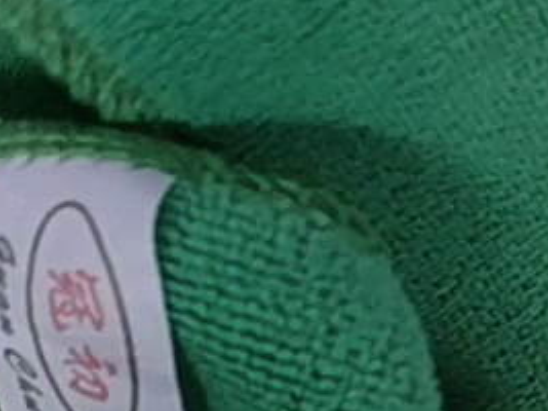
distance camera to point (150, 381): 6.2 centimeters
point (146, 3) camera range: 6.2 centimeters
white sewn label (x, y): (81, 317)
